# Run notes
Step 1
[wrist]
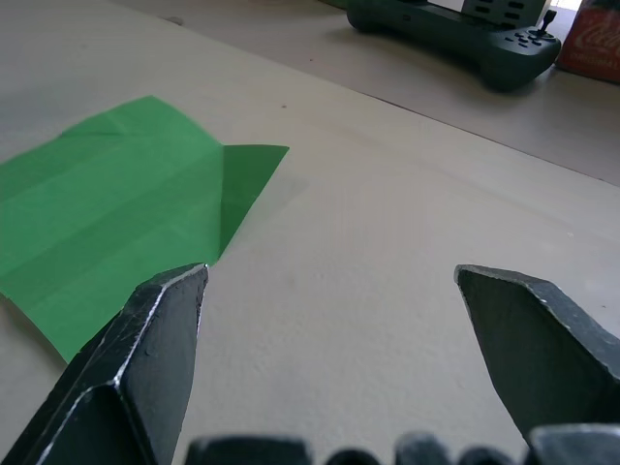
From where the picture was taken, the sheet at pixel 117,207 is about 19.7 centimetres away.
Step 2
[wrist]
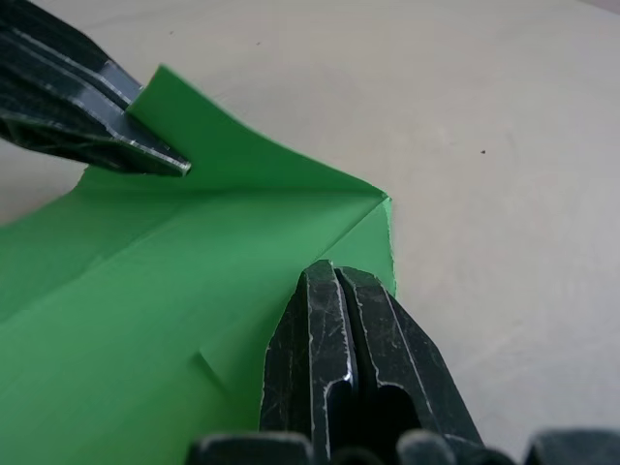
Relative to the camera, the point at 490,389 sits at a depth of 8.9 centimetres.
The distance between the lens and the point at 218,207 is 12.2 centimetres.
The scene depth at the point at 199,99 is 10.2 centimetres.
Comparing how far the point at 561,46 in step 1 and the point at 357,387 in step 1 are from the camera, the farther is the point at 561,46 in step 1.
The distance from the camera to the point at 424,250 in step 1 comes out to 19.4 centimetres.
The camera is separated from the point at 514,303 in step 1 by 7.6 centimetres.
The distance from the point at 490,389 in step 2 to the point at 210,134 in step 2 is 9.9 centimetres.
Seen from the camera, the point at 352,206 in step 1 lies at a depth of 21.2 centimetres.
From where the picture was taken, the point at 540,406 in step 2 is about 8.7 centimetres away.
